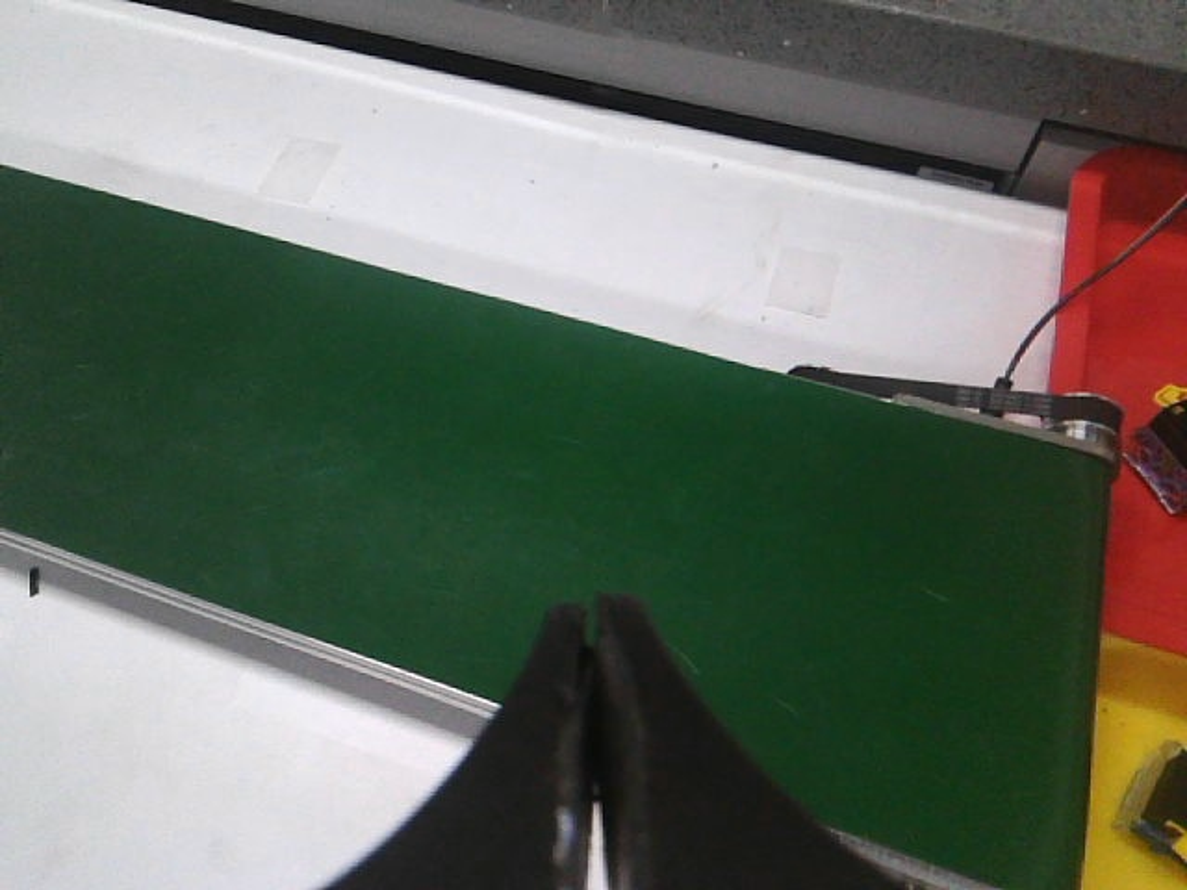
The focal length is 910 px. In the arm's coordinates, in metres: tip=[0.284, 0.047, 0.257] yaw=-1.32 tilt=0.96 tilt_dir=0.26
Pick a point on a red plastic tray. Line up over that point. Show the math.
Red plastic tray: at (1123, 334)
Where the gripper would land: (619, 880)
Error right in the picture ≈ 0.238 m
Error up in the picture ≈ 0.231 m
Picture right, in the arm's axes = (cos(yaw), sin(yaw)) = (cos(-1.32), sin(-1.32)) = (0.248, -0.969)
Picture up, in the arm's axes = (-sin(yaw), cos(yaw)) = (0.969, 0.248)
Move = error right · picture right + error up · picture up = 0.238 · (0.248, -0.969) + 0.231 · (0.969, 0.248) = (0.283, -0.173) m
Target = tip + move = (0.284, 0.047) + (0.283, -0.173) = (0.567, -0.126) m
Length of the move = √(0.283² + (-0.173)²) = 0.332 m
Already lined up (within 0.02 m)? 0.332 ≥ 0.02, so no
